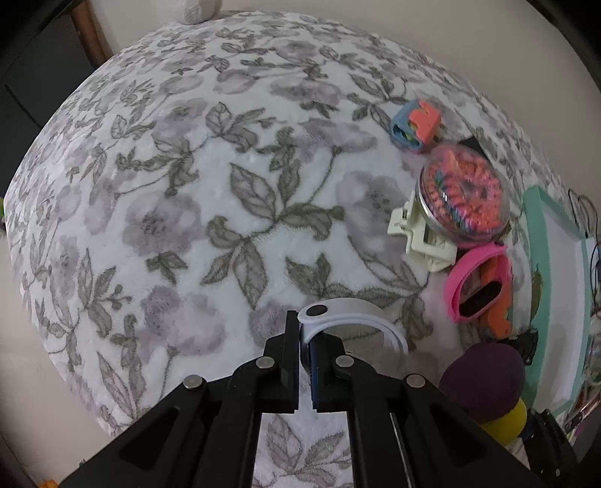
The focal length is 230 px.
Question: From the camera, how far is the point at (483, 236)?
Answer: About 114 millimeters.

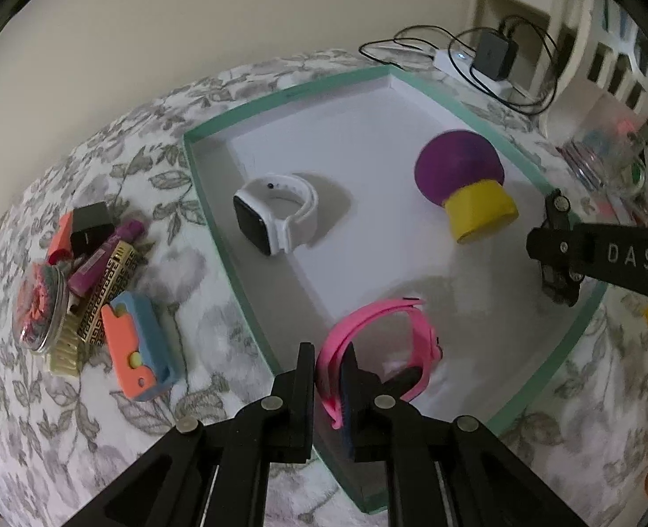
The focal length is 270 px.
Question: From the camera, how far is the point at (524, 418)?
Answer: About 111 millimeters.

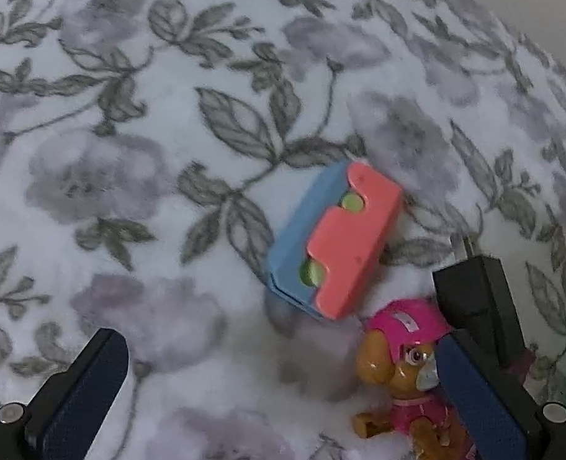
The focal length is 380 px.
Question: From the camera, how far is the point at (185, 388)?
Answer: About 149 millimeters.

